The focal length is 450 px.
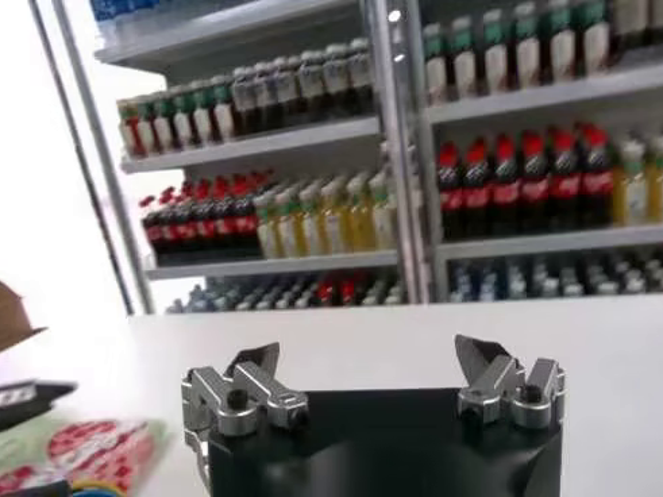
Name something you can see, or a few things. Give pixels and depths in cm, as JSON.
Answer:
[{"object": "shirt", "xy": [70, 453], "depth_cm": 47.5}]

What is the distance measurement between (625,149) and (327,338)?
2.801ft

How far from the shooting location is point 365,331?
648mm

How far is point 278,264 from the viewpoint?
1.34 meters

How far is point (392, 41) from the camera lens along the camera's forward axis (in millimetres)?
998

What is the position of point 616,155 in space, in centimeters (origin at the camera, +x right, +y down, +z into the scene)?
(70.5, -22.9, 106.2)

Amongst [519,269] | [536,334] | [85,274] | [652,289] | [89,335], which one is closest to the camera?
[536,334]

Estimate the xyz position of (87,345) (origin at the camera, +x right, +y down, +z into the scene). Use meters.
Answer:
(-0.428, 0.170, 0.807)

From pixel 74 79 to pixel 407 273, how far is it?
1.93 m

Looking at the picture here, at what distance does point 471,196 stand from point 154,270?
104.7cm

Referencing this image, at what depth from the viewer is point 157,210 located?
1.50m

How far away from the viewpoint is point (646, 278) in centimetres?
108.6

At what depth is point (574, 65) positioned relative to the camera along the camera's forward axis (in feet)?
3.35

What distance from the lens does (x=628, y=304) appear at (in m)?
0.57

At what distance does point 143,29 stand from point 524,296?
1.36m

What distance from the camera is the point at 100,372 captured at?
695 millimetres

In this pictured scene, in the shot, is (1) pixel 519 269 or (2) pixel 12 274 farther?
(2) pixel 12 274

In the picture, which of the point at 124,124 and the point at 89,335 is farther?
the point at 124,124
